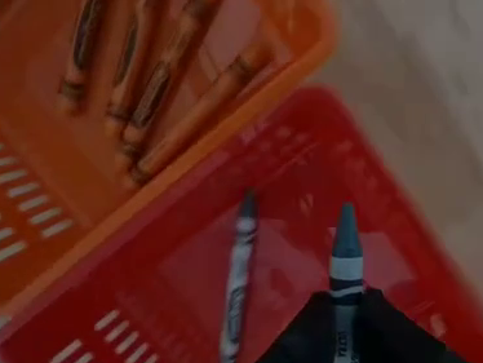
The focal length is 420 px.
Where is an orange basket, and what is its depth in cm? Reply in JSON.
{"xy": [7, 193], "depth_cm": 17.2}
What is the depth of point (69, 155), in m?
0.185
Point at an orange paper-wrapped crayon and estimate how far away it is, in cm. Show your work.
Pixel: (251, 62)
Edge pixels: (130, 187), (268, 44)
Size in pixels = sqrt((268 - 130)**2 + (187 - 44)**2) = 199 px
Real size ~ 8.4 cm
Distance from the camera = focal length * real size / size in pixels = 420 * 8.4 / 199 = 17.7 cm
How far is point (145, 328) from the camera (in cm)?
19.9
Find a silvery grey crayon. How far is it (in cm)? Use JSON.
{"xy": [247, 217], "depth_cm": 17.5}
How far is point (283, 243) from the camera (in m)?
0.183
